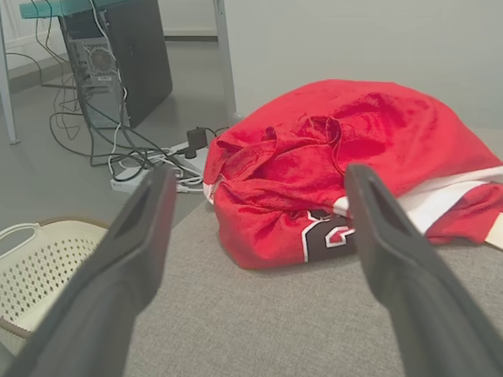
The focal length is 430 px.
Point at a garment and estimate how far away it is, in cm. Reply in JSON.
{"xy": [274, 225], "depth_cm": 32.1}
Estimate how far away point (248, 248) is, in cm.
30.9
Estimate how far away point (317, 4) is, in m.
0.829
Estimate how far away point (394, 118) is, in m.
0.389
